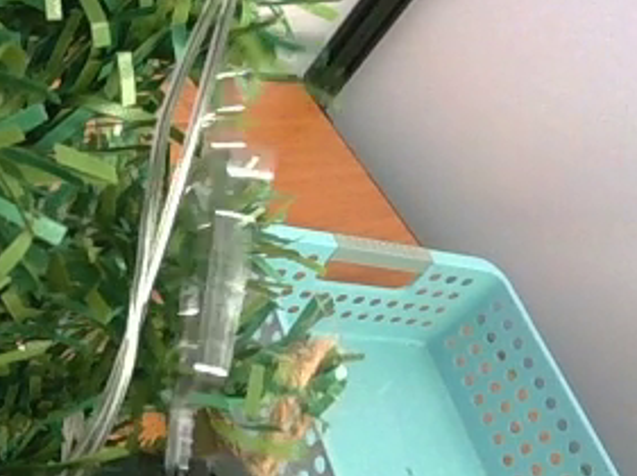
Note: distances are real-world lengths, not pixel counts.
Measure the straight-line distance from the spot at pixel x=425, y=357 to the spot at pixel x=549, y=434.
approx. 10.7 cm
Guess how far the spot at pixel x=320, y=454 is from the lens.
approx. 44.8 cm
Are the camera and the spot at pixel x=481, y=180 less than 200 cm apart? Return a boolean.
true
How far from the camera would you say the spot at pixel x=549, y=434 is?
approx. 59.5 cm
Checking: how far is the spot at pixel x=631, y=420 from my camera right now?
approx. 75.2 cm
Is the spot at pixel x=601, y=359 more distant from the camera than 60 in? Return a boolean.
false
